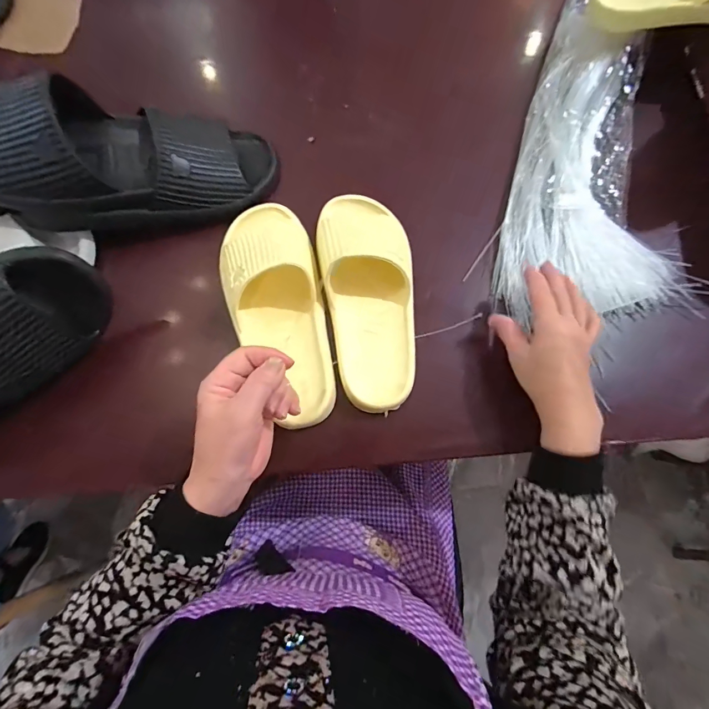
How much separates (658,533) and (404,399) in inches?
52.10

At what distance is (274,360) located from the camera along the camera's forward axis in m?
0.307

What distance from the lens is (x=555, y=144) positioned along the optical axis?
47.7 cm

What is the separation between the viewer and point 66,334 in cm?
37.5

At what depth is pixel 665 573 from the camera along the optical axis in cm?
110.6

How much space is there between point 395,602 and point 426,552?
0.276 metres

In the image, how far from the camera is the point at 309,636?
25.4 cm

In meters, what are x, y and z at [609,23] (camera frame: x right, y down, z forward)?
(0.320, -0.417, 0.479)

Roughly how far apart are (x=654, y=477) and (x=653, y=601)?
0.351 metres

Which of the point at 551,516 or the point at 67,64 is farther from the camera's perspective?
the point at 67,64

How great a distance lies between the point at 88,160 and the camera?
1.235ft

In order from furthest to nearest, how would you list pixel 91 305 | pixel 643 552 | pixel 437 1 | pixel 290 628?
pixel 643 552, pixel 437 1, pixel 91 305, pixel 290 628

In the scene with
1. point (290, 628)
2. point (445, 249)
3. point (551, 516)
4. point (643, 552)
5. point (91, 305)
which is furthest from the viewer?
point (643, 552)

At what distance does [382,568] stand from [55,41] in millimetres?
832

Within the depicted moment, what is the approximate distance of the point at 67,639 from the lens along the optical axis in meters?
0.297

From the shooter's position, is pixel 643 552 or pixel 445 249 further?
pixel 643 552

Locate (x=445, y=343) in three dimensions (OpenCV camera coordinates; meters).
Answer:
(0.104, -0.013, 0.434)

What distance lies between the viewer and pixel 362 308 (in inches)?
16.47

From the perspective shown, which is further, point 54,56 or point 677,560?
point 677,560

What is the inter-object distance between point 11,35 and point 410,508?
2.847 ft

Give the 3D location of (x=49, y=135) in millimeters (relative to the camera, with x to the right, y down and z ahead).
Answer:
(-279, -201, 349)

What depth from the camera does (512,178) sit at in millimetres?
476

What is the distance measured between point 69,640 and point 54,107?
454 millimetres
